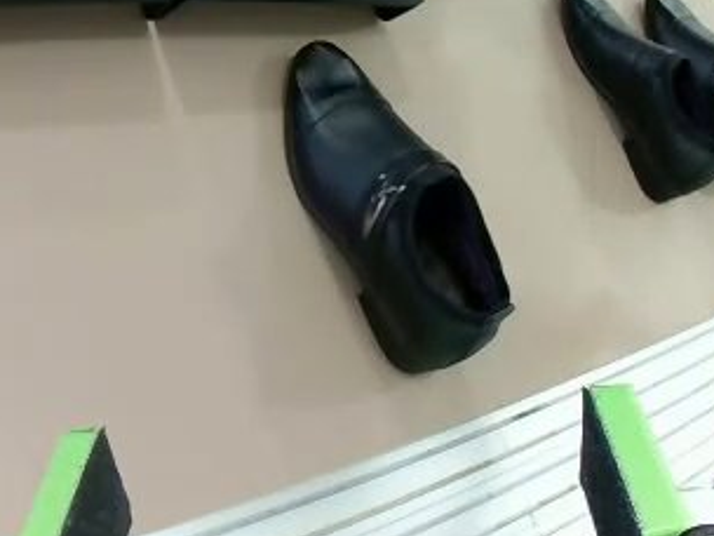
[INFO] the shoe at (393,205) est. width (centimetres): 10.4
